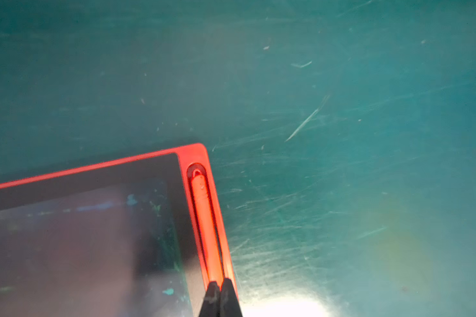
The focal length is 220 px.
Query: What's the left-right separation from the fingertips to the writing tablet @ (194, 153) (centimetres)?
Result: left by 1.4 cm
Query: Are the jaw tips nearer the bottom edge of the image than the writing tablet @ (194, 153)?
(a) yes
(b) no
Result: (a) yes
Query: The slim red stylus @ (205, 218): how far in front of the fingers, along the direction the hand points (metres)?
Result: 0.025 m
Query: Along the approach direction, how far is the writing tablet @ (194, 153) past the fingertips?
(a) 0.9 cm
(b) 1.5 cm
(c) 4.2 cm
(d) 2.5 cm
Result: (c) 4.2 cm
